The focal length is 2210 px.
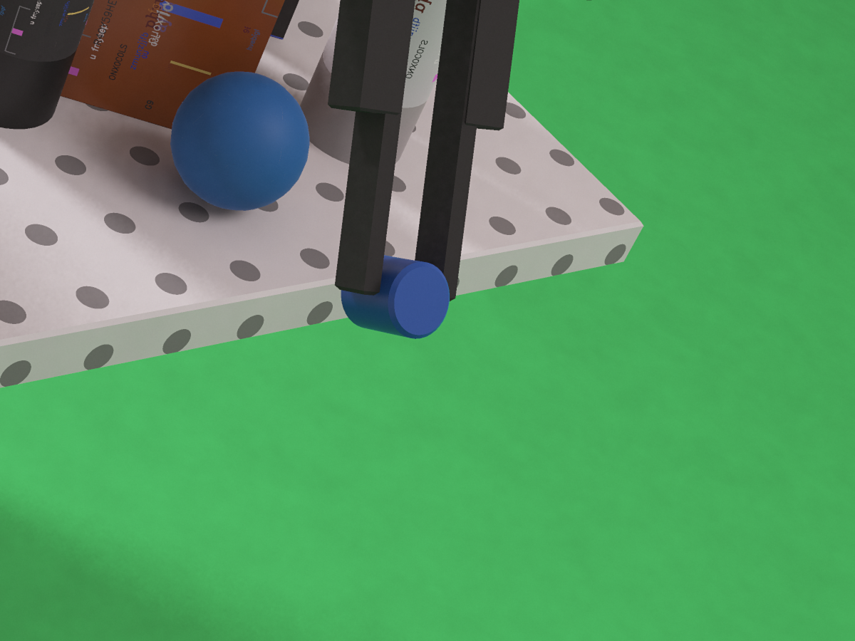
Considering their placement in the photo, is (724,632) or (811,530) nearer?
(724,632)

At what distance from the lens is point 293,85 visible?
46.92 inches

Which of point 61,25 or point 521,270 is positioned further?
point 521,270

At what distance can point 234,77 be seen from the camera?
1.047 meters

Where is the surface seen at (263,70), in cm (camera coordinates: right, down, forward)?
(-8.8, -13.5, 119.3)

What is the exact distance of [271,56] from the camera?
1.207m

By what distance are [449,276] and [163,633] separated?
128.2 cm

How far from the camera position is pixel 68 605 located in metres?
1.949

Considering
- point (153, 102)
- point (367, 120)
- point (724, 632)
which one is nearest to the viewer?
point (367, 120)

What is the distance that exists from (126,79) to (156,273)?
127 millimetres

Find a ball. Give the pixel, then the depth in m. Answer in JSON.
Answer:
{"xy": [239, 141], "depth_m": 1.031}

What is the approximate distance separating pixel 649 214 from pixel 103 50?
186.9cm

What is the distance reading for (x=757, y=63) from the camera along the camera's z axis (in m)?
3.387

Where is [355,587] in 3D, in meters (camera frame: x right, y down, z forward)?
(-0.069, 0.255, 2.112)

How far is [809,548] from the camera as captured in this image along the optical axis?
2451 millimetres

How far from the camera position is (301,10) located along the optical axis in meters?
1.261

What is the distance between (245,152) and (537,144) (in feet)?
0.857

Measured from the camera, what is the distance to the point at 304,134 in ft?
3.457
